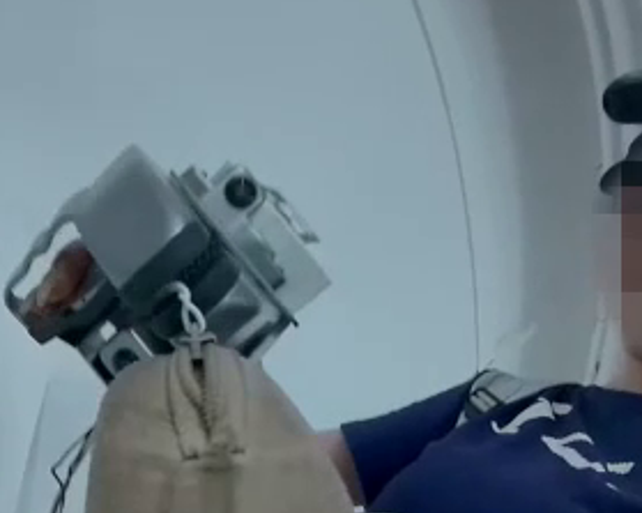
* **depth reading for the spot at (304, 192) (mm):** 936
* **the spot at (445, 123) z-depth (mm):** 1205
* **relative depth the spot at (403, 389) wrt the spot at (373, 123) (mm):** 263
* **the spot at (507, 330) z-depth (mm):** 1681
